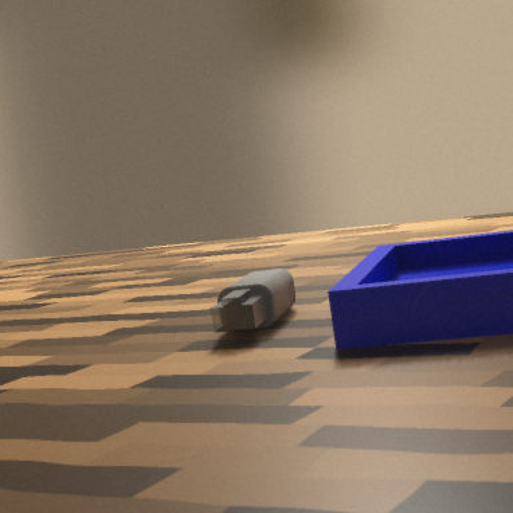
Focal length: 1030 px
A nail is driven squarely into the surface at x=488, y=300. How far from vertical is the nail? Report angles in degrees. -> 90
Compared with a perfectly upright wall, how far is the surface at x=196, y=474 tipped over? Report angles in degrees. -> 90
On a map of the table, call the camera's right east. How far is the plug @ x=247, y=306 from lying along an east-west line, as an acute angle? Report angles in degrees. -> 77
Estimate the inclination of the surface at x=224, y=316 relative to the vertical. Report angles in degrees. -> 0
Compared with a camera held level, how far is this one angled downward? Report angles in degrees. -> 6
